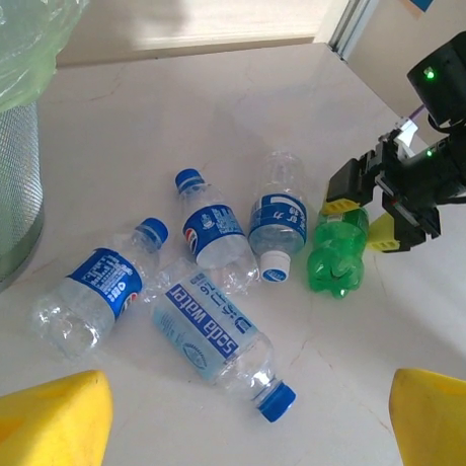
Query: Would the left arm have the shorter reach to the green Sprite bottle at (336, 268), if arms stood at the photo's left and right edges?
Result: No
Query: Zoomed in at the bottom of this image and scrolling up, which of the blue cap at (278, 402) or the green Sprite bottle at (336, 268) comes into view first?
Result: The blue cap
